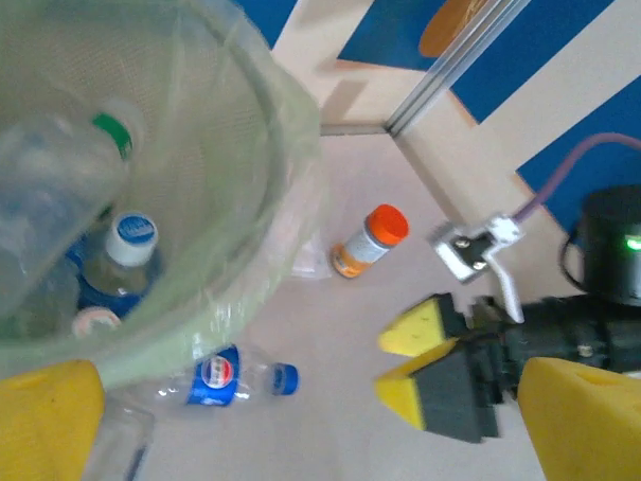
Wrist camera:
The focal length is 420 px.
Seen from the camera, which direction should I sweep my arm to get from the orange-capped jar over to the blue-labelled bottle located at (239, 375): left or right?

left

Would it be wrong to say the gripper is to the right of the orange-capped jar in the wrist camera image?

yes

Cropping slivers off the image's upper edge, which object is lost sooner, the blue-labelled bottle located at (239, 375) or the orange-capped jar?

the orange-capped jar

